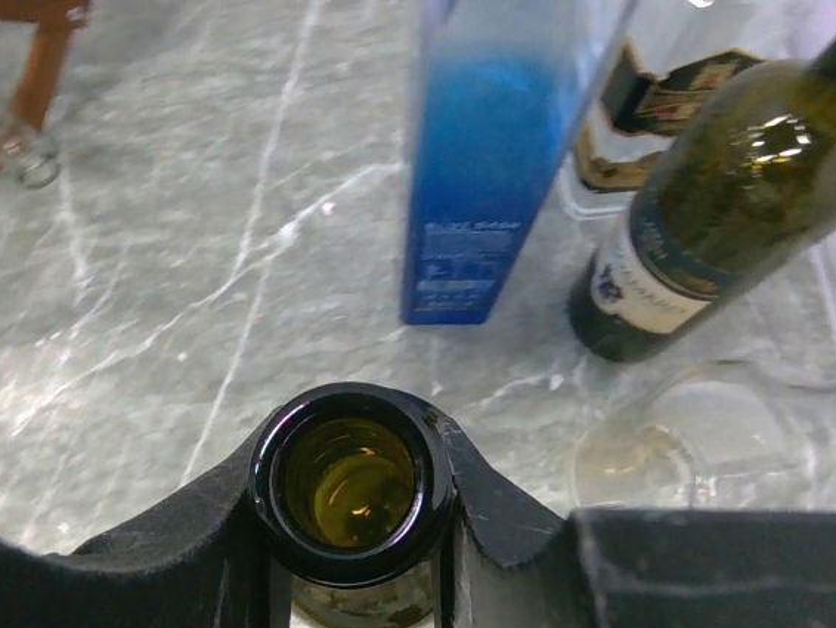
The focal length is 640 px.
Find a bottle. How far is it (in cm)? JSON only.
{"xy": [759, 181], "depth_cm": 24.0}
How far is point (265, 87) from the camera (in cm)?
47.6
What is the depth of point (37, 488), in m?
0.387
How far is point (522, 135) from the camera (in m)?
0.229
